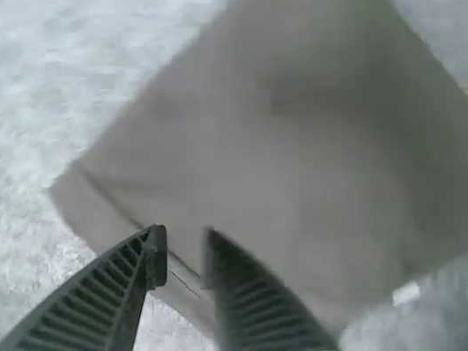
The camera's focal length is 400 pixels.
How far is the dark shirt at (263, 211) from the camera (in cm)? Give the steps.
Physical span ≈ 18.7 cm
Edge pixels: (172, 306), (425, 44)
Apparent span = √((425 - 172)² + (306 - 44)²) = 364 px
Distance from the camera = focal length · physical span / apparent span = 400 · 18.7 / 364 = 20.5 cm
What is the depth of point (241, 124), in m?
0.205
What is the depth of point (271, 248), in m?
0.214
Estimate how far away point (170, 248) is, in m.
0.218
